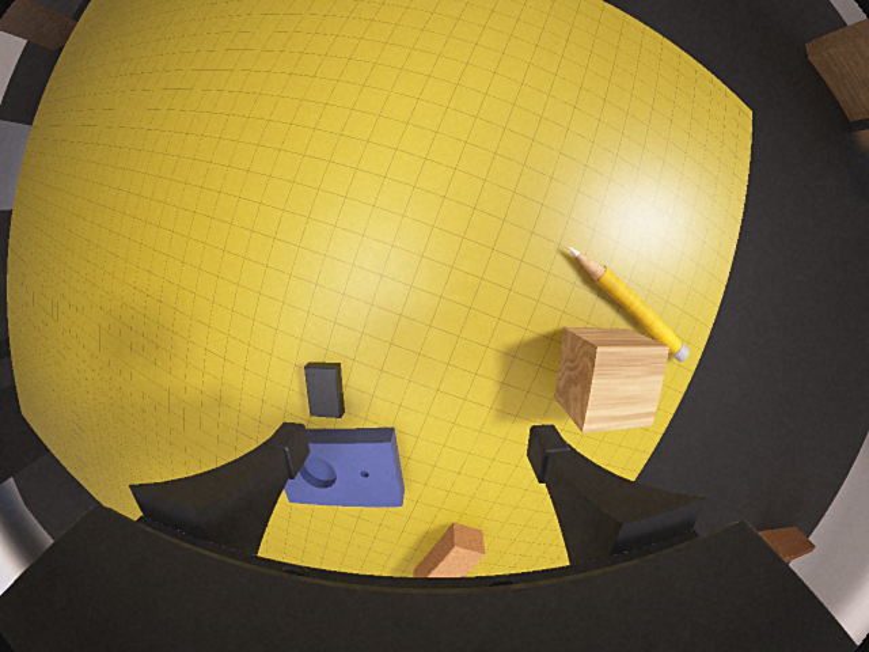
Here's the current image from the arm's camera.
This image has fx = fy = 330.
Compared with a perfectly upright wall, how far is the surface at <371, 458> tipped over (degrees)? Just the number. 90
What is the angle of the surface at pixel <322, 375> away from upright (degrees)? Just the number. 88
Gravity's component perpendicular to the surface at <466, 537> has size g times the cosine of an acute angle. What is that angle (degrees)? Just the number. 90
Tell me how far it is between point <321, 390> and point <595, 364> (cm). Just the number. 15
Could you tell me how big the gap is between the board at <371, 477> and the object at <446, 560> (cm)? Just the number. 5
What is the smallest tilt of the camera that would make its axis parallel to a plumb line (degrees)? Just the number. 12
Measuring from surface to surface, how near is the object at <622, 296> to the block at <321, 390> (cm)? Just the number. 15
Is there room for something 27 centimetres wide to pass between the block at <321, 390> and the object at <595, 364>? No.
